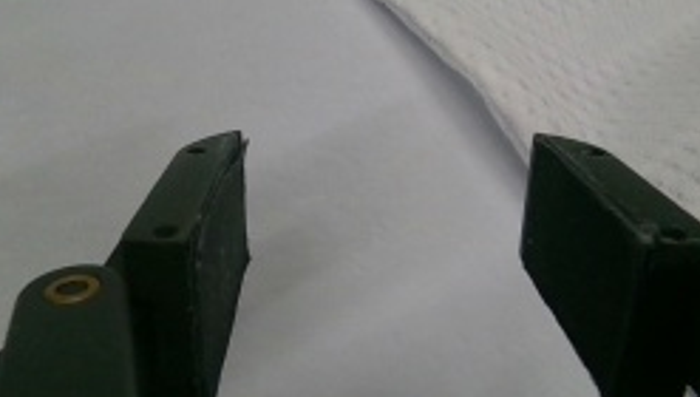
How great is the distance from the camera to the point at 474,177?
0.155m

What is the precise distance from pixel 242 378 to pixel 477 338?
5.3 centimetres

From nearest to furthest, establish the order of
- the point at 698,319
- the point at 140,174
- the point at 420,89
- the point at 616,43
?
1. the point at 698,319
2. the point at 140,174
3. the point at 420,89
4. the point at 616,43

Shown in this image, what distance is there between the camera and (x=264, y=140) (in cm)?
14.5

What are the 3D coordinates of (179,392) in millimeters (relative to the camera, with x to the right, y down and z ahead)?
(-21, 24, 76)

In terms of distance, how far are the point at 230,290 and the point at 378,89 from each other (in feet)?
0.261

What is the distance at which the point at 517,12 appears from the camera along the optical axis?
17.5 centimetres

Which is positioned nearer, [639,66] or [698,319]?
[698,319]

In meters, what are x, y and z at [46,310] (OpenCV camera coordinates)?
(-0.033, 0.012, 0.065)

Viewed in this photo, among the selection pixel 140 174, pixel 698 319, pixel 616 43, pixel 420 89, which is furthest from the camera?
pixel 616 43

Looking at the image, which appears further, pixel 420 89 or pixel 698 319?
pixel 420 89

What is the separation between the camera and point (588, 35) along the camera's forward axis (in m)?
0.179

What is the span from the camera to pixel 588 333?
87 mm

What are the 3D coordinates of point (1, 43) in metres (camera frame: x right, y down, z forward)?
(-0.080, -0.036, 0.137)

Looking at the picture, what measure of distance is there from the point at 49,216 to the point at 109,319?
74mm

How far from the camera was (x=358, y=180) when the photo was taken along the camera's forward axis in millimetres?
147

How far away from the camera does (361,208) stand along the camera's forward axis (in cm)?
14.5

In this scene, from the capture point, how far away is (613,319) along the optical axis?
80mm

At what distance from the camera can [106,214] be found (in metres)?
0.130

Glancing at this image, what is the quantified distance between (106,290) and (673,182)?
14.8 centimetres

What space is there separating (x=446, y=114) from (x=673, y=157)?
6.3 cm

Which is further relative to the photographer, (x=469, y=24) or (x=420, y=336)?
(x=469, y=24)

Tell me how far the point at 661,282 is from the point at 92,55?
126 mm
